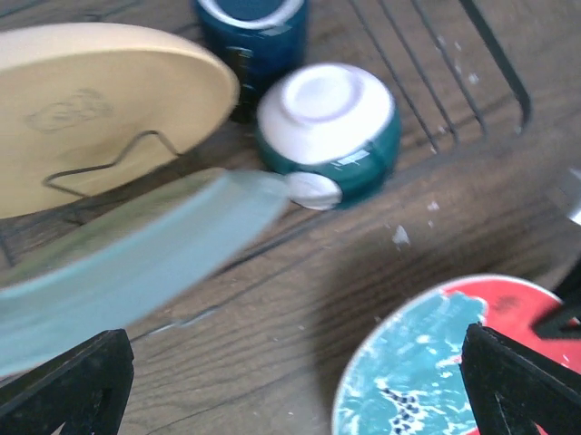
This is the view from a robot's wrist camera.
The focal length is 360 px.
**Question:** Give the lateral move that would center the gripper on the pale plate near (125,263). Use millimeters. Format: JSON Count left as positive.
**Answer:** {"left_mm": 70}

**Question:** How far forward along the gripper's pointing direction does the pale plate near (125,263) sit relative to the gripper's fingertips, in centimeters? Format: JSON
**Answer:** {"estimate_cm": 5.3}

